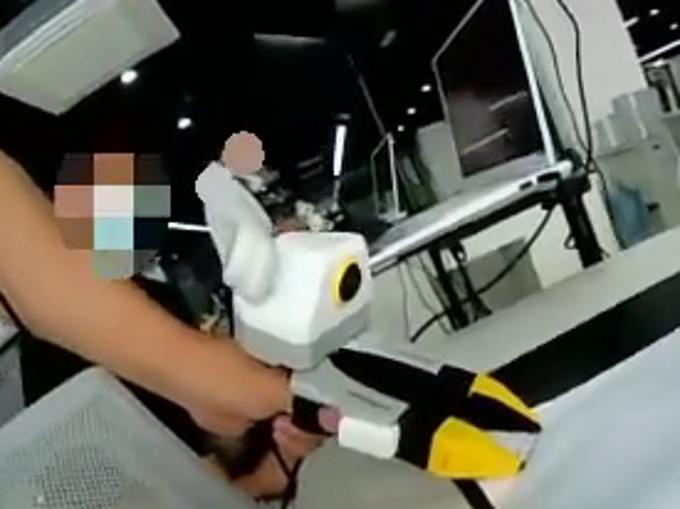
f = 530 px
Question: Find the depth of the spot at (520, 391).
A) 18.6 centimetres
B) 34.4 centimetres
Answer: B

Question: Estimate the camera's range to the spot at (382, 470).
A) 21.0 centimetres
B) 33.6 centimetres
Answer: B

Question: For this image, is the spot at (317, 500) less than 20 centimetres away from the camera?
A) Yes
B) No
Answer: B

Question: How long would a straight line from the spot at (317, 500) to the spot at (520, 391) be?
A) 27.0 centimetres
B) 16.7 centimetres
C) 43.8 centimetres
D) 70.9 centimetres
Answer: B

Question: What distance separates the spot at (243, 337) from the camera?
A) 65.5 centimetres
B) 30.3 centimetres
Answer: B

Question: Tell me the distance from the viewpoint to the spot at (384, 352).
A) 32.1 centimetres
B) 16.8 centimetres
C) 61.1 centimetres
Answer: A

